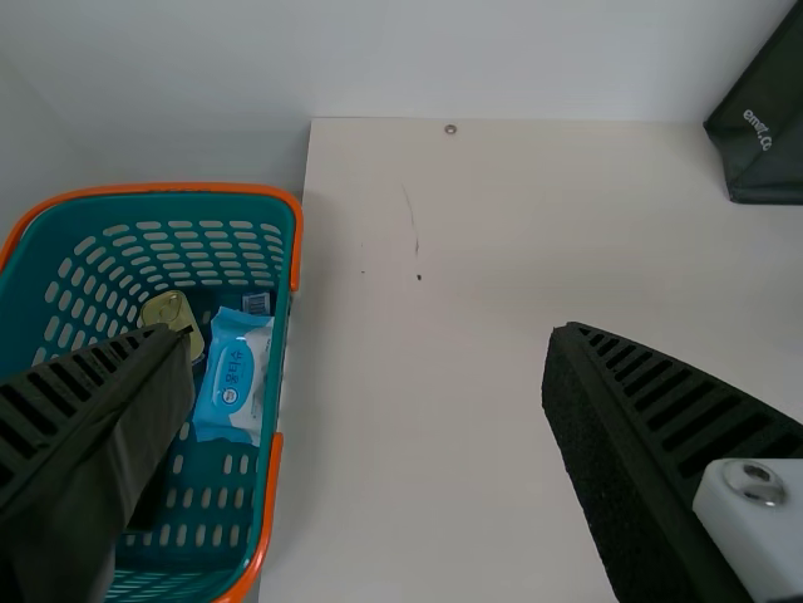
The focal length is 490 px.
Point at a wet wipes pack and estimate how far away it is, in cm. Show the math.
Pixel: (227, 413)
Opposite edges: (225, 439), (239, 311)
Span in the image = sqrt((239 - 225)**2 + (439 - 311)**2) = 129 px
Real span ~ 14.3 cm
Distance = focal length * real span / span in the image = 490 * 14.3 / 129 = 54.3 cm
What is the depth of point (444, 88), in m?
0.56
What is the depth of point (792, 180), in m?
0.54
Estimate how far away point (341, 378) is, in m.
0.45
